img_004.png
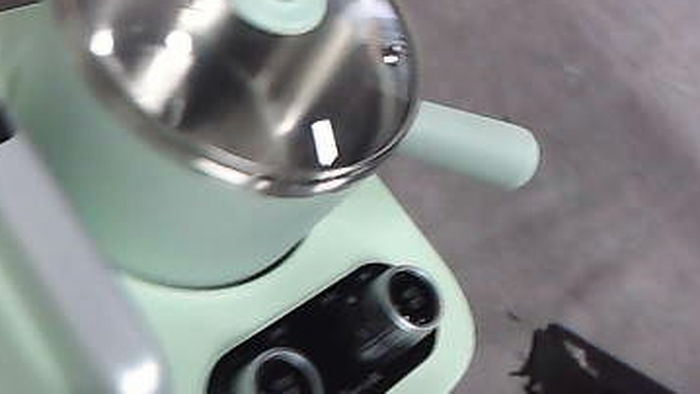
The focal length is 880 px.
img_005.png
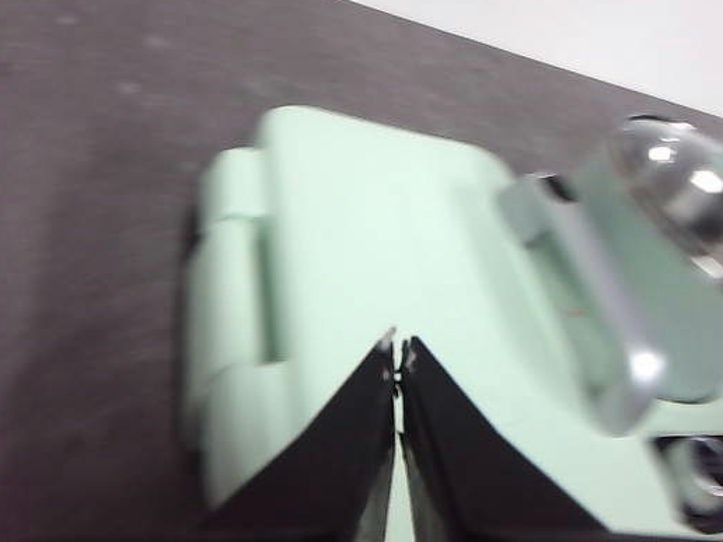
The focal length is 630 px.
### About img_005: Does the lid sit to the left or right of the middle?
right

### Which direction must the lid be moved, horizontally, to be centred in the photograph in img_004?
right

